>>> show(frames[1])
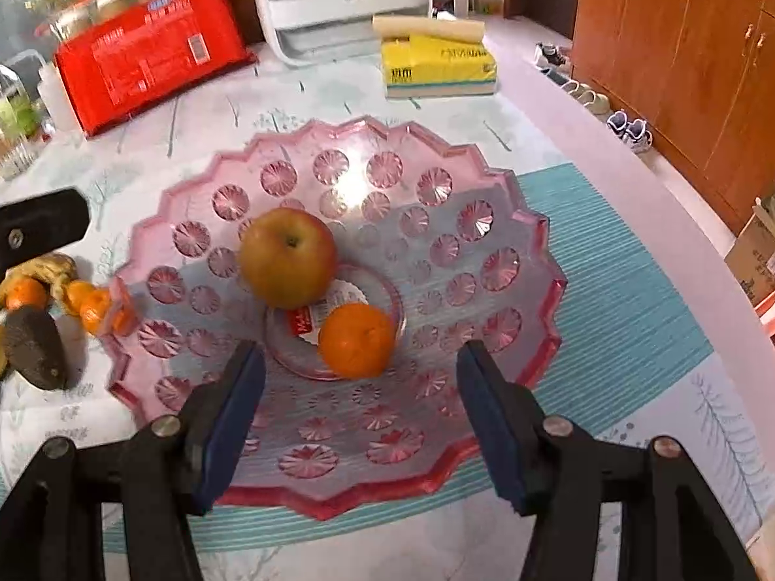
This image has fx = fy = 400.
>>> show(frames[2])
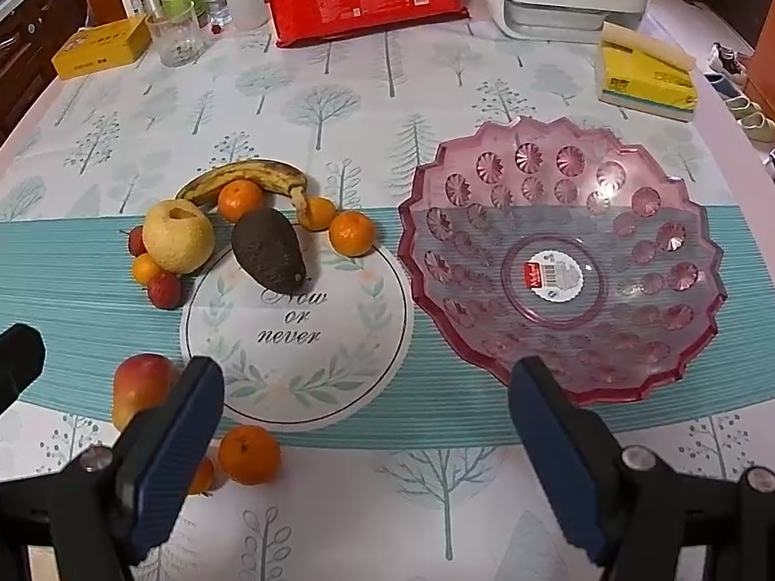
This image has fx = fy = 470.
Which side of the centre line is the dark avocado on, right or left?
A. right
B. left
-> B
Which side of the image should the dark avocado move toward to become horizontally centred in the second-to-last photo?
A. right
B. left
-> A
